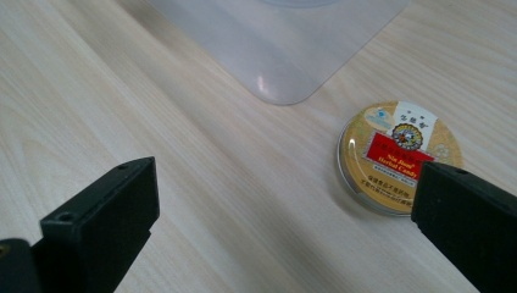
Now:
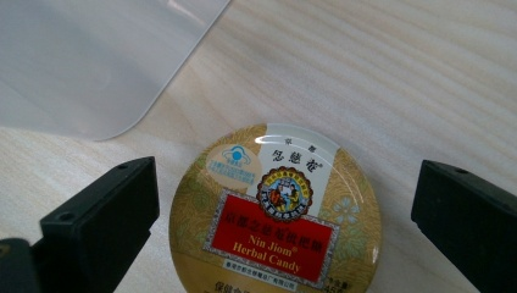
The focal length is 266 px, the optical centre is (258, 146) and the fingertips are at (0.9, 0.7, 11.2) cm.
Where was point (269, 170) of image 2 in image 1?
[399, 124]
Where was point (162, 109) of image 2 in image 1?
[320, 94]
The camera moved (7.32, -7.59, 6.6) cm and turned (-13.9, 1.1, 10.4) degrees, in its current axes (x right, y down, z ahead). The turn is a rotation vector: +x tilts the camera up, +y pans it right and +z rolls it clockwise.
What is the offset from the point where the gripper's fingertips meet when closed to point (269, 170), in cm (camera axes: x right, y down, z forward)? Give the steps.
Same point in image 1: (399, 124)
Lens distortion: small
Corrected for the turn = (399, 124) rotated by (13.9, -1.1, -10.4) degrees = (389, 31)
Shift in y = 31 - 170 = -139 px
Pixels from centre = 31 - 146 = -115 px
Depth = (focal length * move down - pixels from centre * move ahead) / shift = (266 * (-7.59) - (-115) * 6.6) / (-139) = (-2018.94 - (-759)) / (-139) = -1259.94 / (-139) = 9.1 cm
Right of the camera = (x - centre x) * depth / focal length = (269 - 258) * 9.1 / 266 = 0.4 cm
Down from the camera = (y - centre y) * depth / focal length = (170 - 146) * 9.1 / 266 = 0.8 cm
Offset = (right, down, depth) - fingertips = (0.4, 0.8, 9.1) - (0.9, 0.7, 11.2) = (-0.5, 0.1, -2.1) cm
Between the fingers? yes
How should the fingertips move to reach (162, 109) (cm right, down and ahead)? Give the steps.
Same point in image 1: (320, 94)
Lens distortion: small
Corrected for the turn = (320, 94) rotated by (13.9, -1.1, -10.4) degrees = (302, 12)
Shift in x = 302 - 162 = 140 px
Pixels from centre = 302 - 258 = 44 px
Depth = (focal length * move right - pixels from centre * move ahead) / shift = (266 * 7.32 - 44 * 6.6) / 140 = (1947.12 - 290.4) / 140 = 1656.72 / 140 = 11.8 cm
Right of the camera = (x - centre x) * depth / focal length = (162 - 258) * 11.8 / 266 = -4.3 cm
Down from the camera = (y - centre y) * depth / focal length = (109 - 146) * 11.8 / 266 = -1.6 cm
Offset = (right, down, depth) - fingertips = (-4.3, -1.6, 11.8) - (0.9, 0.7, 11.2) = (-5.2, -2.3, 0.6) cm
Between the fingers? no
